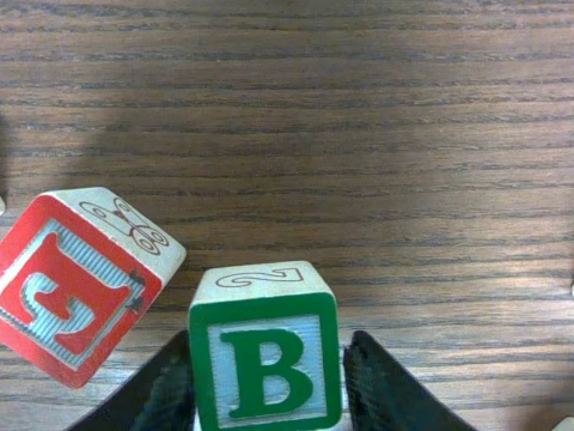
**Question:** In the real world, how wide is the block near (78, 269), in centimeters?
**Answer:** 2.9

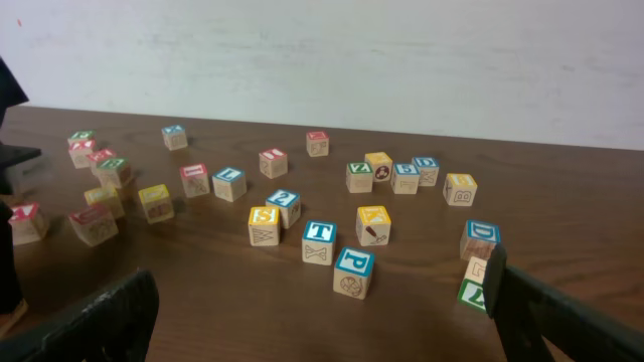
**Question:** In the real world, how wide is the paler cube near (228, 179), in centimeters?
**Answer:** 3.9

